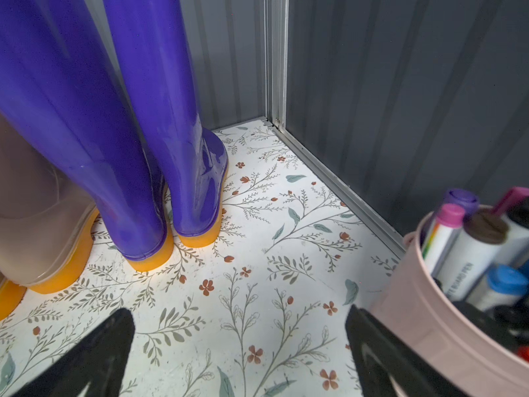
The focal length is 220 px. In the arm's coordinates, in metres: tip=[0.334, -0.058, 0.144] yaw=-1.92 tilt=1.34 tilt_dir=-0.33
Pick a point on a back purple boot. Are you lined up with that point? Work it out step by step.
Back purple boot: pixel (145, 22)
Going straight down, the gripper lands: below the image
Error right in the image ~ -0.045 m
Error up in the image ~ 0.106 m
Image right, in the arm's axes = (cos(yaw), sin(yaw)) = (cos(-1.92), sin(-1.92)) = (-0.342, -0.940)
Image up, in the arm's axes = (-sin(yaw), cos(yaw)) = (0.940, -0.342)
Move = error right * image right + error up * image up = -0.045 * (-0.342, -0.940) + 0.106 * (0.940, -0.342) = (0.115, 0.006) m
New position = tip + move = (0.334, -0.058) + (0.115, 0.006) = (0.449, -0.052) m
Length of the move = sqrt(0.115**2 + 0.006**2) = 0.115 m
Lined up (within 0.02 m)? 0.115 >= 0.02, so no
